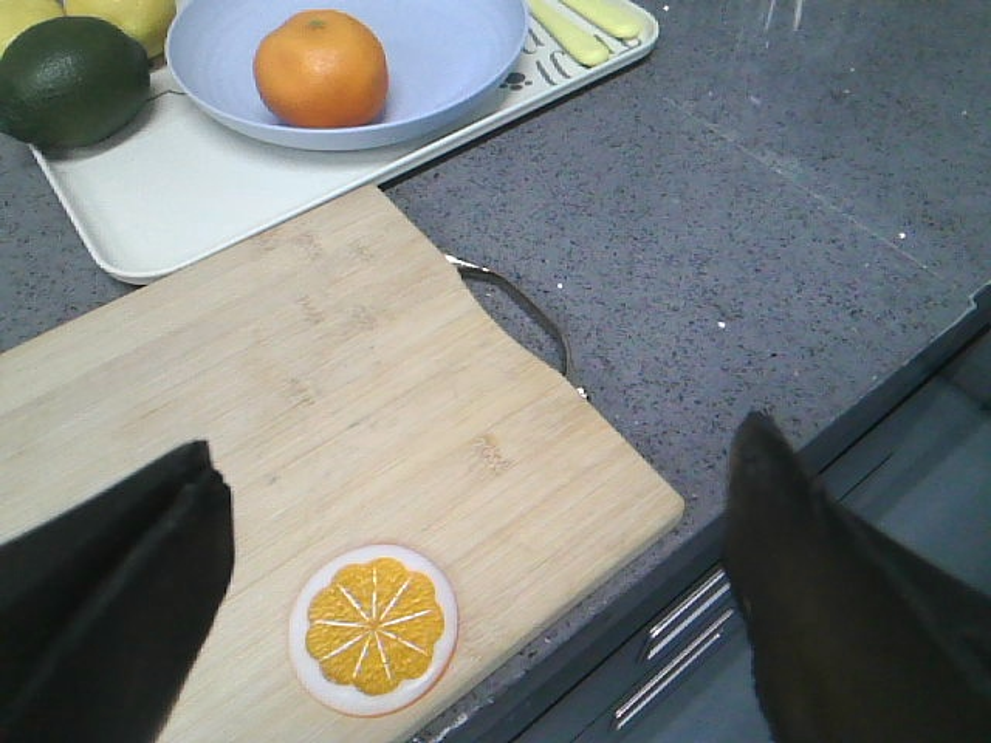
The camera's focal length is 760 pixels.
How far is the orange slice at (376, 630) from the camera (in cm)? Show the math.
Actual span: about 5.7 cm
Endpoints: (290, 630), (456, 630)
Span in pixels = 456 - 290 = 166 px
Depth = focal length * actual span / span in pixels = 760 * 5.7 / 166 = 26.1 cm
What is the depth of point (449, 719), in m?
0.26
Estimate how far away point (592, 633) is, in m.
0.28
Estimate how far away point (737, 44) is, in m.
0.51
